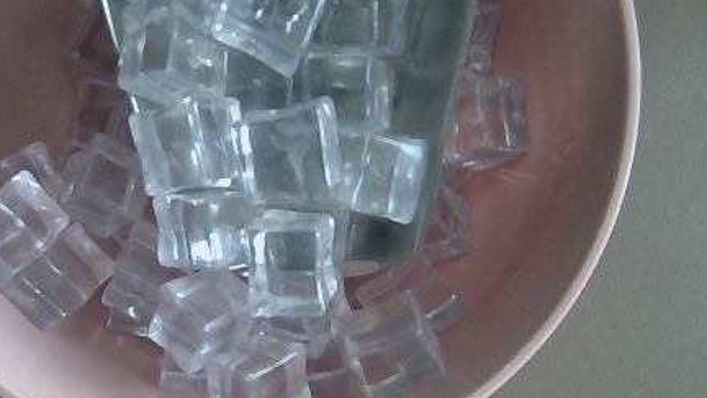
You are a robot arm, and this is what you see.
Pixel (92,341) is 4.4 centimeters above the table.
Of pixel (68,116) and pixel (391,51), pixel (391,51) is higher.
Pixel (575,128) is 7.6 centimeters above the table.
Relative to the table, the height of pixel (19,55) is 3.3 centimeters.
